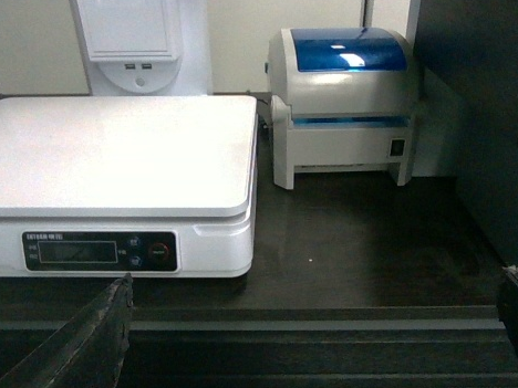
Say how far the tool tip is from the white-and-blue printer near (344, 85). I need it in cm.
43 cm
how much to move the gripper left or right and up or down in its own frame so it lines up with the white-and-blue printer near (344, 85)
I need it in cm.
right by 7 cm; down by 8 cm
